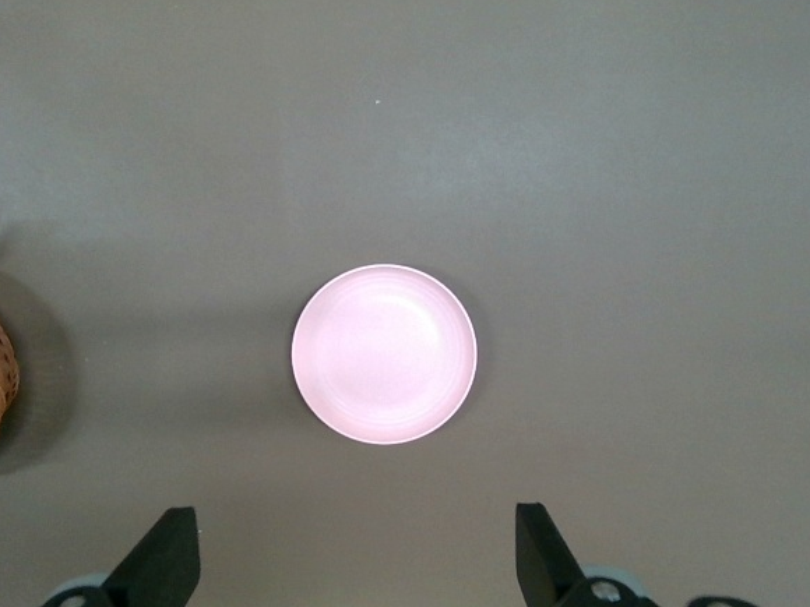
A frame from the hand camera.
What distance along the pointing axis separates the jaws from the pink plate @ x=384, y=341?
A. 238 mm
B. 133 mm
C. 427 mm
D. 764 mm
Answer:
C
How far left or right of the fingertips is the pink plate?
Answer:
6 mm right
